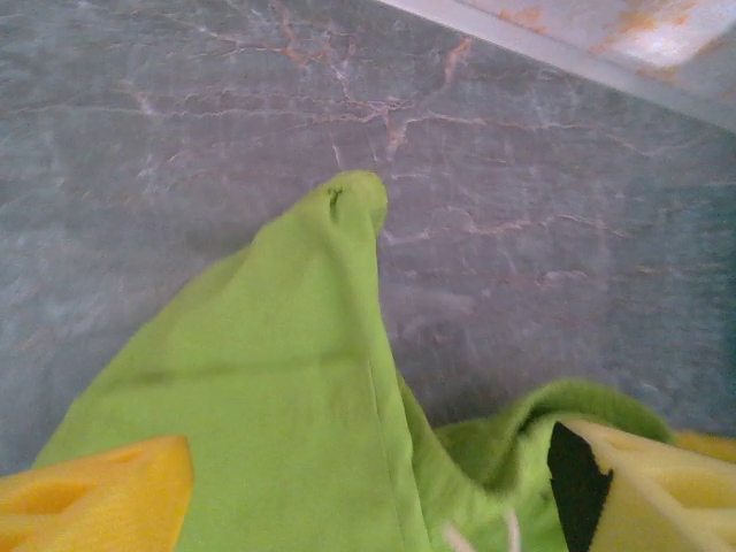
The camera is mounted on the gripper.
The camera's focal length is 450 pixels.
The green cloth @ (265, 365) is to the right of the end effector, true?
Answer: no
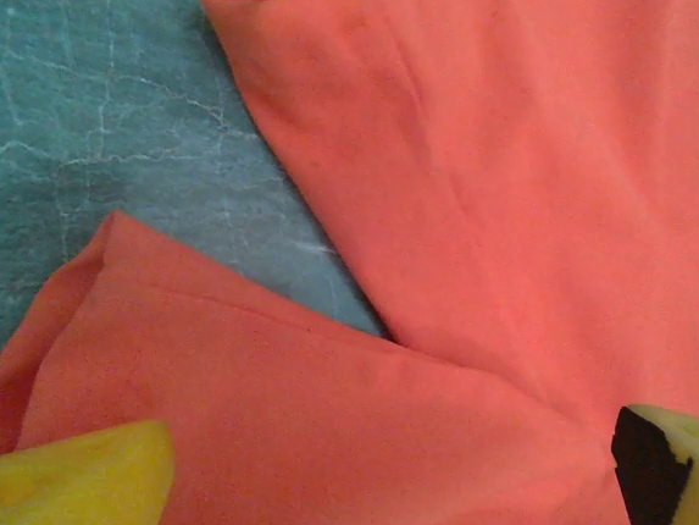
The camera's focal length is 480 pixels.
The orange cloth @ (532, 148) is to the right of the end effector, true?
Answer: yes
